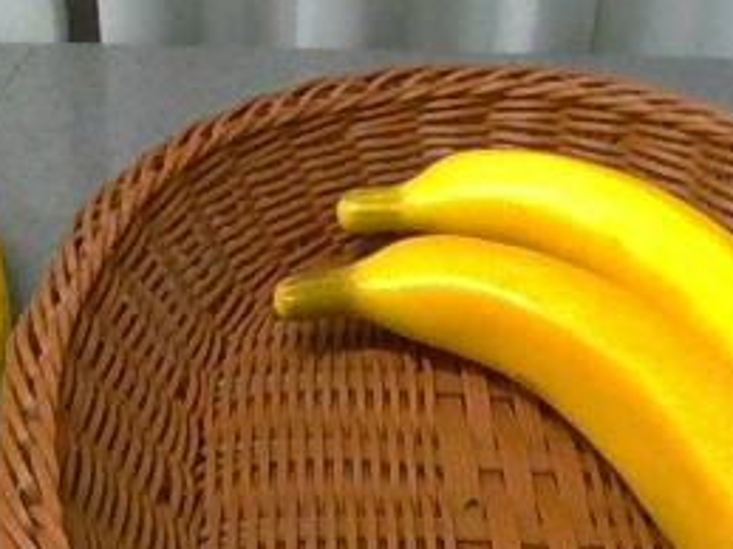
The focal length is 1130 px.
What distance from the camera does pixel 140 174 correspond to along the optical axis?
0.352 m

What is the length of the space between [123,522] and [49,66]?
1.273 feet

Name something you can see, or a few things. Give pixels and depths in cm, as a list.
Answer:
- basket (60, 397): 26.3 cm

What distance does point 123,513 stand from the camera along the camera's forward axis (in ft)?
0.894

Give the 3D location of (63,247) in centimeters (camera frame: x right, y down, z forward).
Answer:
(-8.6, -0.8, 31.3)

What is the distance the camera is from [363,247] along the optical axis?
16.38 inches

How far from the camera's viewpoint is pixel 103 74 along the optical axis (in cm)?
58.9

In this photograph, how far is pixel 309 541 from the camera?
29.9 cm

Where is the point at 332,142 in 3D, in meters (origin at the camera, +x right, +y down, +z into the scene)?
(-0.013, -0.049, 0.415)

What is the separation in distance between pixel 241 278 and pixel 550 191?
0.109m

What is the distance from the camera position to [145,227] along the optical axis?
0.341 meters

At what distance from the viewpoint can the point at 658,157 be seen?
0.413 m

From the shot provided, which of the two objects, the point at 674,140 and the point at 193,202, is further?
the point at 674,140

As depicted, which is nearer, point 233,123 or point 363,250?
point 233,123

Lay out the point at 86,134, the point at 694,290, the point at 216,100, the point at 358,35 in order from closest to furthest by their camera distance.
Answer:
the point at 694,290
the point at 86,134
the point at 216,100
the point at 358,35

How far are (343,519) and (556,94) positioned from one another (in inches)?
7.53

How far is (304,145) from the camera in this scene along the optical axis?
408mm

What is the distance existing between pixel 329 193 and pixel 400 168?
3.0 cm
